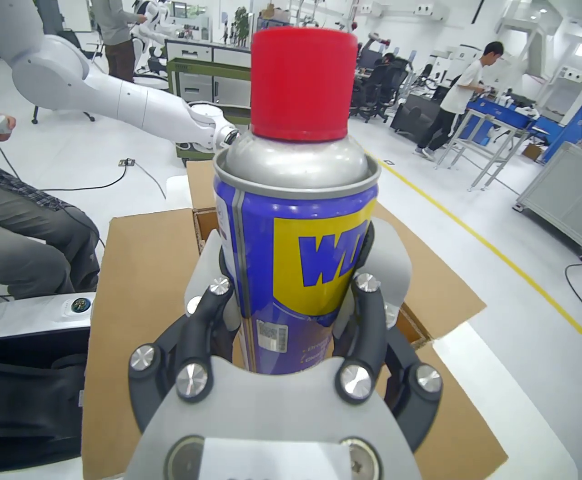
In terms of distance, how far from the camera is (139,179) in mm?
1589

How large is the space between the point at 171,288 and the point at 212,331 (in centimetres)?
20.5

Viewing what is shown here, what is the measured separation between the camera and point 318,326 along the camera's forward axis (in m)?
0.098

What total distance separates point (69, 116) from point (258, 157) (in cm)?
334.6

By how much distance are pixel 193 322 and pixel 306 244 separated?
49 millimetres

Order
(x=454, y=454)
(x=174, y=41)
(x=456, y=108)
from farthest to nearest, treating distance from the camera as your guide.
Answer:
1. (x=456, y=108)
2. (x=174, y=41)
3. (x=454, y=454)

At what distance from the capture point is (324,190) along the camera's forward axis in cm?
6.4

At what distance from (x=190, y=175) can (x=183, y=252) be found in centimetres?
17.5

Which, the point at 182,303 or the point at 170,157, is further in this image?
the point at 170,157

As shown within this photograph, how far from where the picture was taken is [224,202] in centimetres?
7.3

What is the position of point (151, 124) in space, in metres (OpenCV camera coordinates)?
(-0.288, -0.235, 0.453)

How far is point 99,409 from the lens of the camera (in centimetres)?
16.5

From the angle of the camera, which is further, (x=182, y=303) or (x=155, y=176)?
(x=155, y=176)

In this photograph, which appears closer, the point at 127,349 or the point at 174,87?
the point at 127,349

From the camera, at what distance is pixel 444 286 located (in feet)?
1.004

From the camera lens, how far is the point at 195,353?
0.219 feet

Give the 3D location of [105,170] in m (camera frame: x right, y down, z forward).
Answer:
(-1.373, -0.484, 1.595)

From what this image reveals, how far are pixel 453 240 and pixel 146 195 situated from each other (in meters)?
2.410

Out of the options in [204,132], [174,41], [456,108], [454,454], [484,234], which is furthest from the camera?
[456,108]

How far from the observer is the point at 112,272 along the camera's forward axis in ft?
0.827

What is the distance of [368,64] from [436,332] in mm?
5197

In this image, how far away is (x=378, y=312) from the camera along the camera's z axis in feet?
0.245

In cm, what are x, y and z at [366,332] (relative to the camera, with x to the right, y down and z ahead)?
(2.6, 3.2, 6.9)
